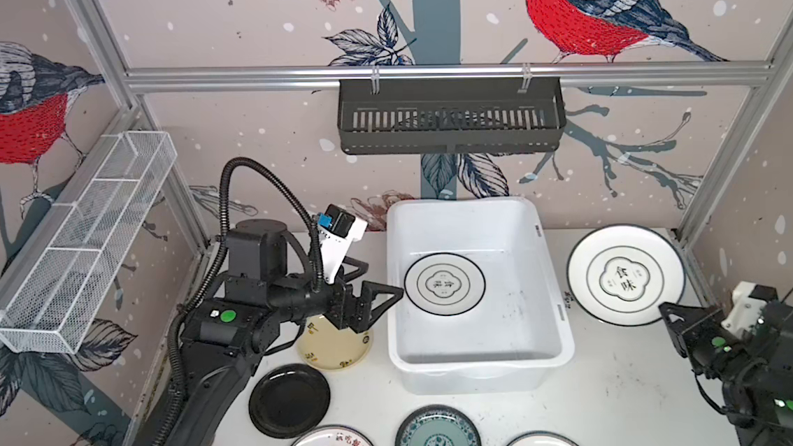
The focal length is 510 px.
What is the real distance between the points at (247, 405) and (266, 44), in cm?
66.0
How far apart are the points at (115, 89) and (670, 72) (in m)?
1.02
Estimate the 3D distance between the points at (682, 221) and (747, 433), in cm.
78.1
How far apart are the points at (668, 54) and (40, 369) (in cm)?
118.0
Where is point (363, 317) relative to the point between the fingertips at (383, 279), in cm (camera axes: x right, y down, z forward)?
-2.0, 4.8, -8.5
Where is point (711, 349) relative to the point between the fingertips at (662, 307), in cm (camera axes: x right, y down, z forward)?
0.9, 5.0, -11.7
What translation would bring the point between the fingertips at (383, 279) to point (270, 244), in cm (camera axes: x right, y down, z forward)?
-11.5, -3.9, -15.9
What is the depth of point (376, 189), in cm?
117.3
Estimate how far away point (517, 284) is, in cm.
112.5
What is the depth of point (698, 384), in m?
0.69
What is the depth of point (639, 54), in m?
0.94
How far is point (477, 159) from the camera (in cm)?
112.7
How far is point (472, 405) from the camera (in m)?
0.94
